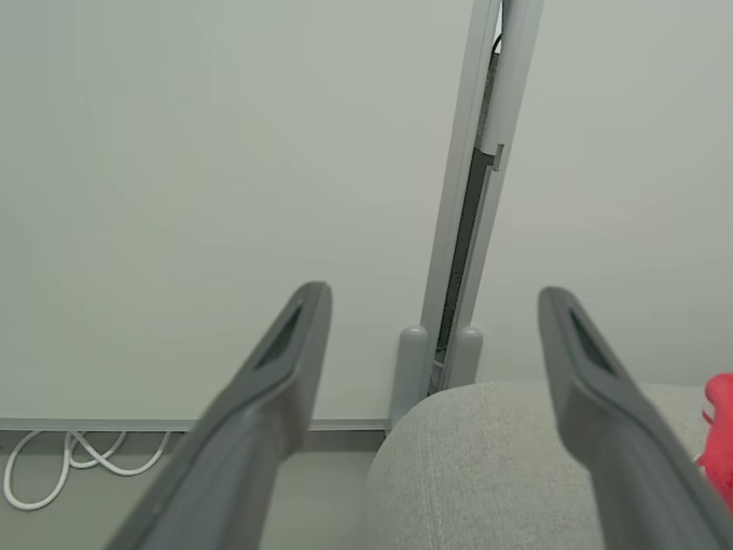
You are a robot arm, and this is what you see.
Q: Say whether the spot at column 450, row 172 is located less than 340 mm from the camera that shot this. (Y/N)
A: N
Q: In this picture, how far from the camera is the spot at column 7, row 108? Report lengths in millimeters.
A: Roughly 580 mm
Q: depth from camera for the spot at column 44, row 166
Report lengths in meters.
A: Roughly 0.608 m
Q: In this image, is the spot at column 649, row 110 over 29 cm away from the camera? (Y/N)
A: Y
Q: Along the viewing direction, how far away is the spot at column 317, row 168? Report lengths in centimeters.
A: Roughly 62.8 cm
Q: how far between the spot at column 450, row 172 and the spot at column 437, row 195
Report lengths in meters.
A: Roughly 0.033 m
